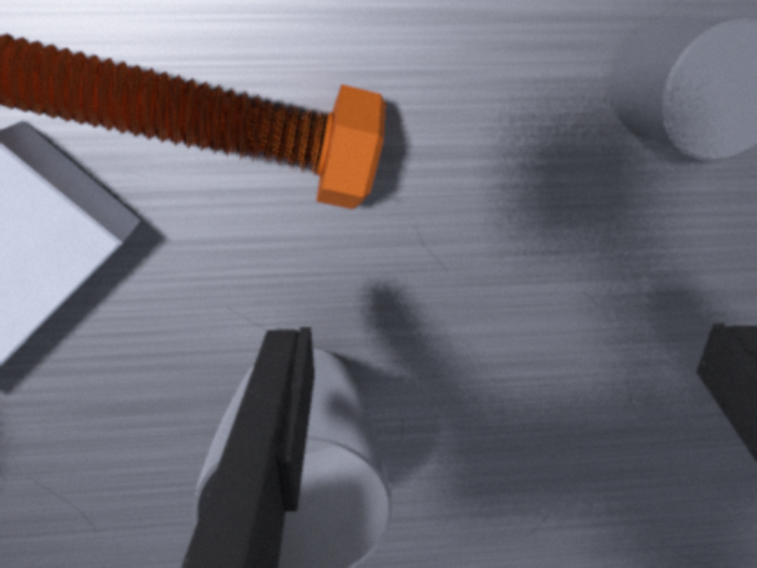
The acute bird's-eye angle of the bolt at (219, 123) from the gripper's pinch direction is 15°.
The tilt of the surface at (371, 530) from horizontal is 87°.
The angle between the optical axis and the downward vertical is 25°.
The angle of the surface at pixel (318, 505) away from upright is 7°.
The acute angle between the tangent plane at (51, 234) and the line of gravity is 90°.
